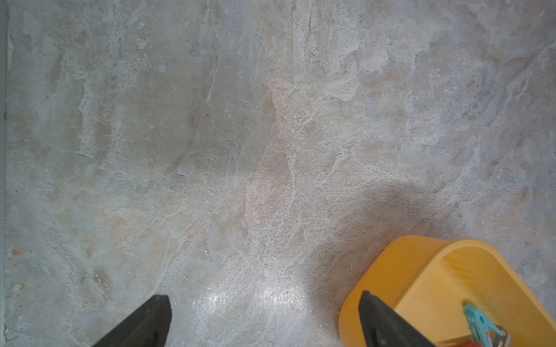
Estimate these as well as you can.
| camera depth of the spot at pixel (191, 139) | 189 mm |
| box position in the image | (394, 264) |
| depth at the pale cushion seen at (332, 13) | not in the image |
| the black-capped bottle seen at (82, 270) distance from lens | not in view |
